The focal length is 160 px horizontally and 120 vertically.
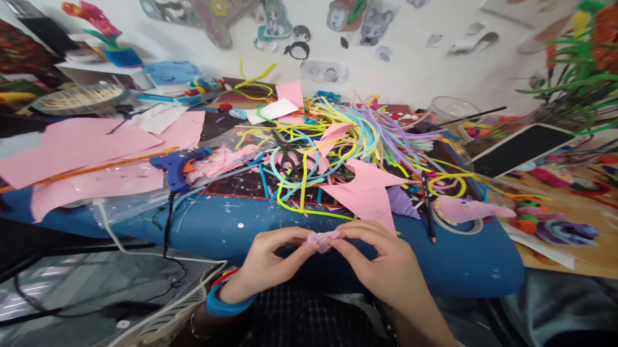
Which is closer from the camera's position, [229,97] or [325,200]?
[325,200]

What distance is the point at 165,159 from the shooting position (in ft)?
0.897

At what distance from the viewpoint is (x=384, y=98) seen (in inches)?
23.24

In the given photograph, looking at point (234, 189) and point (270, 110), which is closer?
point (234, 189)

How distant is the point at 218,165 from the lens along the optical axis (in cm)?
30.7

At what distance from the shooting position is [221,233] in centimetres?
25.3

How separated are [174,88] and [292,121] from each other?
1.212 feet

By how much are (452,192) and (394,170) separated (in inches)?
4.97

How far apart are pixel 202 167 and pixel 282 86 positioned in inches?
15.04

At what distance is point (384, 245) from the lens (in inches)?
6.61

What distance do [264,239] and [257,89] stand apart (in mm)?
606

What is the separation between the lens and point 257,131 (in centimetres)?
38.2

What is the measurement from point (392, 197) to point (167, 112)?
595 mm

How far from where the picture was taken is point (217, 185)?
0.293 metres

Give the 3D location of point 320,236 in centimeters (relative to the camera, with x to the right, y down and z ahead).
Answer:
(1.3, 9.6, 18.3)

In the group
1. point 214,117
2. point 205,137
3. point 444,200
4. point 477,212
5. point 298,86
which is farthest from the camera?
point 298,86

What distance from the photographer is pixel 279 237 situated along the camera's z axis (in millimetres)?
181

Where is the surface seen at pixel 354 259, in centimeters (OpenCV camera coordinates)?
(4.8, 12.0, 17.1)

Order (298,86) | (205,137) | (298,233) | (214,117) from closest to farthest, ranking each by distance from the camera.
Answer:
(298,233) < (205,137) < (214,117) < (298,86)

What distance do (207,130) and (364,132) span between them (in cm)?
38.3

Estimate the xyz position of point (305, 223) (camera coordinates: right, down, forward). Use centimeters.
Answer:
(-0.6, 11.1, 26.9)

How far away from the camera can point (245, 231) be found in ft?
0.845

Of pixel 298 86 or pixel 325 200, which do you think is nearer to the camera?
pixel 325 200
